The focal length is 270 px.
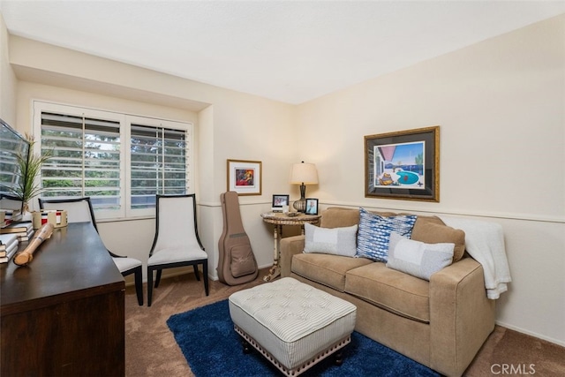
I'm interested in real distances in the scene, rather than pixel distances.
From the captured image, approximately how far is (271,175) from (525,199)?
9.13ft

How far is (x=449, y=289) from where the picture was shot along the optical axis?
1.62m

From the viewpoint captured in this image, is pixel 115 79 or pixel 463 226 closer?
pixel 463 226

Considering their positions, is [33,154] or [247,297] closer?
[247,297]

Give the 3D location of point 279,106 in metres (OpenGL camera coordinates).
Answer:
(-0.05, 1.24, -4.04)

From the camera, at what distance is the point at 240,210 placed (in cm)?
358

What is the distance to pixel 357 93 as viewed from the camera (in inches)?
130

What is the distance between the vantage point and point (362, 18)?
2025 mm

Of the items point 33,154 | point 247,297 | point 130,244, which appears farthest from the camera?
point 130,244

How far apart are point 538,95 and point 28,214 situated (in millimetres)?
3917

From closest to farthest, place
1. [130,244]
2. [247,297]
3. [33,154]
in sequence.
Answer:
[247,297], [33,154], [130,244]

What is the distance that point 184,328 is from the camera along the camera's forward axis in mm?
2197

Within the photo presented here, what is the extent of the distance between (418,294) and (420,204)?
123 centimetres

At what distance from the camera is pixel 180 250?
9.72ft

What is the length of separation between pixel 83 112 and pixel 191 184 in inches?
55.8

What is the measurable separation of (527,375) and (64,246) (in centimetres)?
282

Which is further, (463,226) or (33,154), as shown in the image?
(33,154)

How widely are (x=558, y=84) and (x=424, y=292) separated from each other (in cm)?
186

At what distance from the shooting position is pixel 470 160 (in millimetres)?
2412

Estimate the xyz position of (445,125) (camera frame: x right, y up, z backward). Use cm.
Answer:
(156, 60, -256)

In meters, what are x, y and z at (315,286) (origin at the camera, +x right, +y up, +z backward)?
(0.31, -0.91, -2.48)

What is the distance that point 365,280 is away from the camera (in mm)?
2061

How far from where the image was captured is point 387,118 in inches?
119
